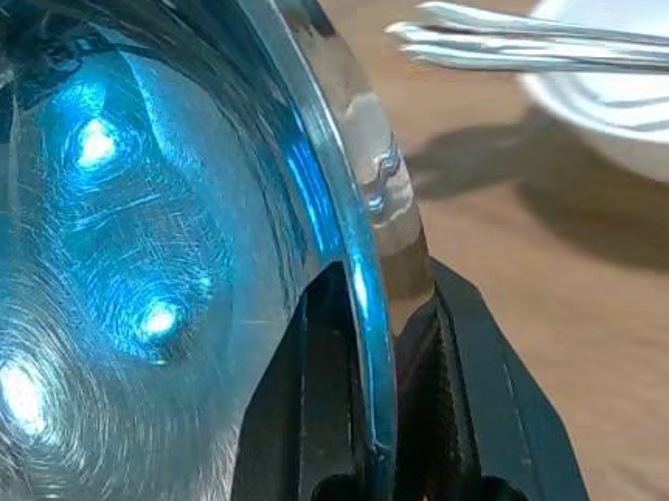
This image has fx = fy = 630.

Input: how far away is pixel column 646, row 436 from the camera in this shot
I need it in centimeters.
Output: Its depth is about 18.0cm.
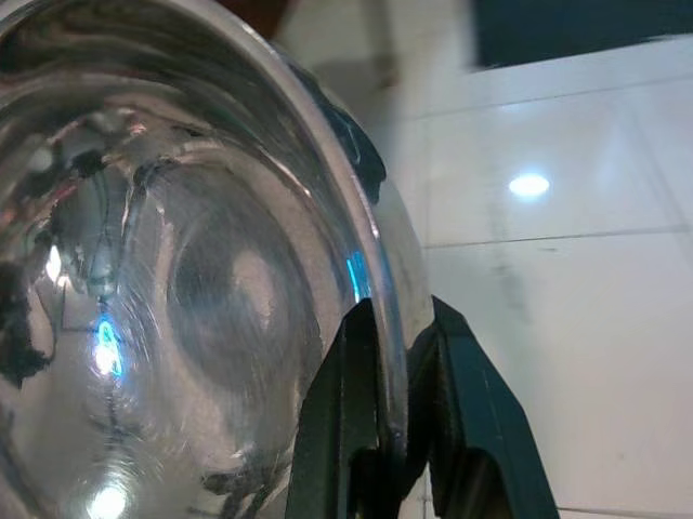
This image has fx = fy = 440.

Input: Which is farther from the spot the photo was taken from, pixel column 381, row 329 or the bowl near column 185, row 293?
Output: The bowl near column 185, row 293 is the farther one.
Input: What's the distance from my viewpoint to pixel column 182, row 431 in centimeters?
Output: Maybe 13.5cm.
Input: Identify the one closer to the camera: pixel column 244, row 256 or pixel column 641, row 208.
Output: Pixel column 244, row 256 is closer.
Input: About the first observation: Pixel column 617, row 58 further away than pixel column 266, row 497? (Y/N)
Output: Y
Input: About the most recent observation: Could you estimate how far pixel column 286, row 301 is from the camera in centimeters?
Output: Depth: 12.3cm.
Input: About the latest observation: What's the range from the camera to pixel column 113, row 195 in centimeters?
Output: It's about 14.7cm away.
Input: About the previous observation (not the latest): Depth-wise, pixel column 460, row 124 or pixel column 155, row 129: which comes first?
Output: The nearer one is pixel column 155, row 129.
